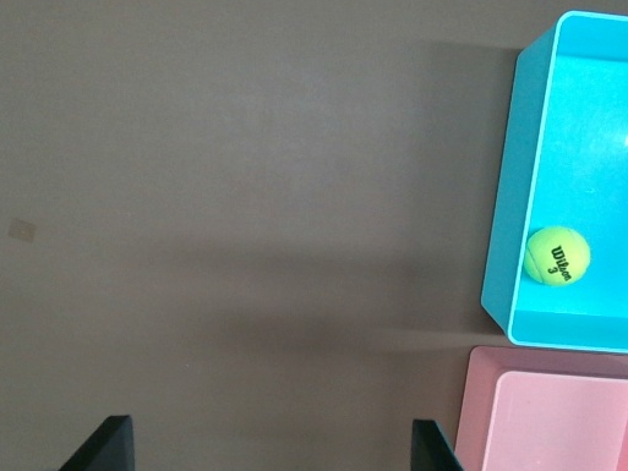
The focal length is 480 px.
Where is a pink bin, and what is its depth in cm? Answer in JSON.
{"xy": [591, 428], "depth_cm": 60.7}
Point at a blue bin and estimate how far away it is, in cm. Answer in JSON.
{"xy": [600, 152], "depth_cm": 54.5}
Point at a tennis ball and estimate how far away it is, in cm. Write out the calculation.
Location: (556, 251)
Opposite edges: (556, 226), (556, 285)
Span in pixels = 285 - 226 = 59 px
Actual span ≈ 6.5 cm
Depth = focal length * actual span / span in pixels = 480 * 6.5 / 59 = 52.9 cm
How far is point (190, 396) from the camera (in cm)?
59.1
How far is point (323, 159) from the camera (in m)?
0.542
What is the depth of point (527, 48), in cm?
49.8
